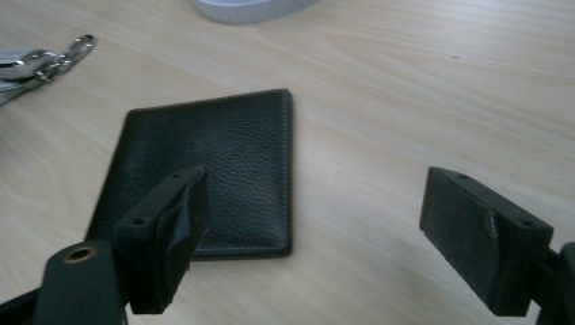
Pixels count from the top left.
**Question:** Which is nearest the camera out of the surface at x=323, y=31 and the surface at x=412, y=182?
**Answer:** The surface at x=412, y=182.

**Question:** What depth would a depth sensor at the camera report for the surface at x=400, y=206?
**Answer:** 14.4 centimeters.

**Question:** Depth comparison between the surface at x=44, y=99 and the surface at x=299, y=240: which is farther?
**Answer:** The surface at x=44, y=99.

**Question:** Estimate how far from the lens the surface at x=407, y=192 is.
**Answer:** 14.6 centimeters.

